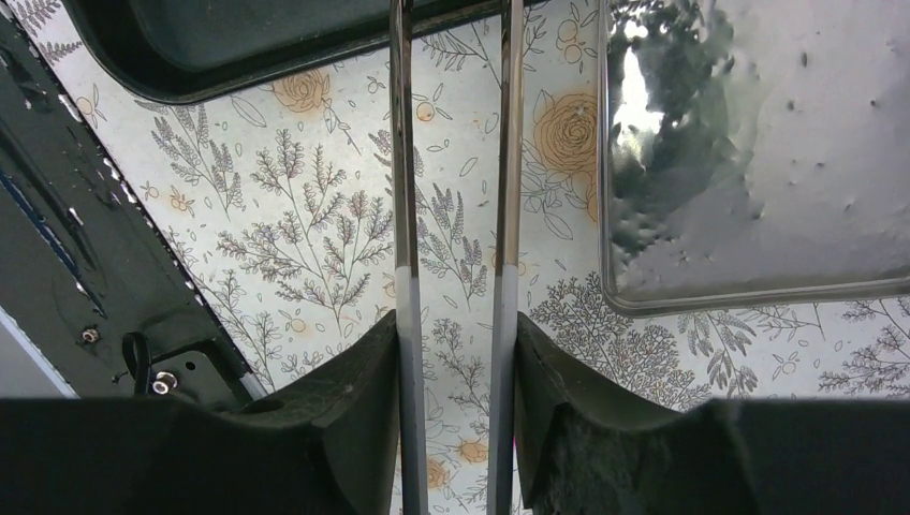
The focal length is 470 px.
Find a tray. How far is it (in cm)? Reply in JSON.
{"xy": [188, 50], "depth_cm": 22.6}
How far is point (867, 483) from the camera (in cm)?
3.0
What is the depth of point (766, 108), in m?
0.223
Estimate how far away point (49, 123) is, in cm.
24.3
